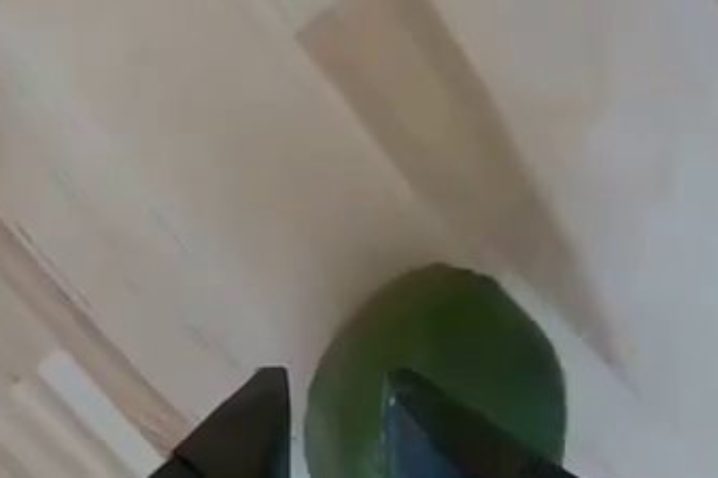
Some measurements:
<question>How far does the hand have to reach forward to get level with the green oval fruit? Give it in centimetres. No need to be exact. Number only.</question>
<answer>3</answer>
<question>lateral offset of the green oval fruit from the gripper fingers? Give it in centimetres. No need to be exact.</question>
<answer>2 right</answer>
